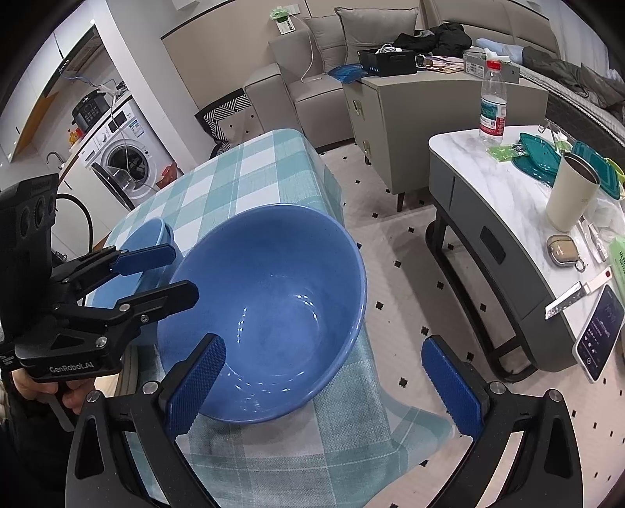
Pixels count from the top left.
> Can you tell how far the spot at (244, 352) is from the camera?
0.195 metres
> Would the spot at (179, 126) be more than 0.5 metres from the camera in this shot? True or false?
true
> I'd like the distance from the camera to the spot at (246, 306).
0.216 metres
